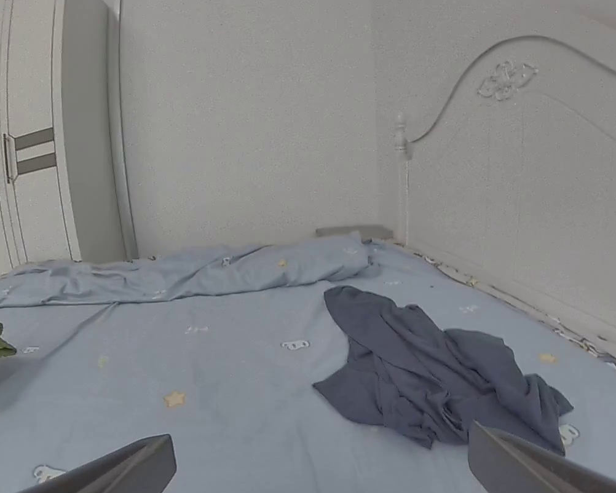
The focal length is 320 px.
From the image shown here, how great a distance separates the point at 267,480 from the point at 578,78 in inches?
32.92

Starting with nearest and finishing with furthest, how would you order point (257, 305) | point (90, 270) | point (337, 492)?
point (337, 492)
point (257, 305)
point (90, 270)

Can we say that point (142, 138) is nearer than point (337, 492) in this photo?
No

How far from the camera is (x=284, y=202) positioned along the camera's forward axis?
1.925 meters

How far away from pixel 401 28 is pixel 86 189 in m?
1.710

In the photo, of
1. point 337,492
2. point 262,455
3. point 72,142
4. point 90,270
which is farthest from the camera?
point 72,142

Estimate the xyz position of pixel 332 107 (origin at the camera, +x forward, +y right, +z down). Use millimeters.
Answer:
(1863, 147, -842)

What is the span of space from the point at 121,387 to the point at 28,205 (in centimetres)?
142.5

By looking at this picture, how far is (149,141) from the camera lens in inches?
69.72

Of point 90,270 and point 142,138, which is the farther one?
point 142,138

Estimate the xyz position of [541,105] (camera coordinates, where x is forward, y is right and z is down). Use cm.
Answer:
(58.1, 50.9, -32.3)

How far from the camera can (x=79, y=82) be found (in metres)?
1.341

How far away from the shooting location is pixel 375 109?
1.863 metres

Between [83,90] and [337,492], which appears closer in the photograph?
[337,492]

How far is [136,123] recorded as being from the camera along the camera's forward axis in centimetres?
174.1

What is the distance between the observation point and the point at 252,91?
5.889 ft

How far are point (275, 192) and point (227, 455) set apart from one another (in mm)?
1700

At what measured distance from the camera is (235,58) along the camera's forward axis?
1744 mm

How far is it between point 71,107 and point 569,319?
6.679 ft

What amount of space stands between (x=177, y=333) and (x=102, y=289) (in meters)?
0.431

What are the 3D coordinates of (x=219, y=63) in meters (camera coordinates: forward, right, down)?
(1.737, -0.518, -1.092)

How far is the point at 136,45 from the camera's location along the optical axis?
64.63 inches

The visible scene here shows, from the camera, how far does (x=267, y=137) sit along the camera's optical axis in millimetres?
1850
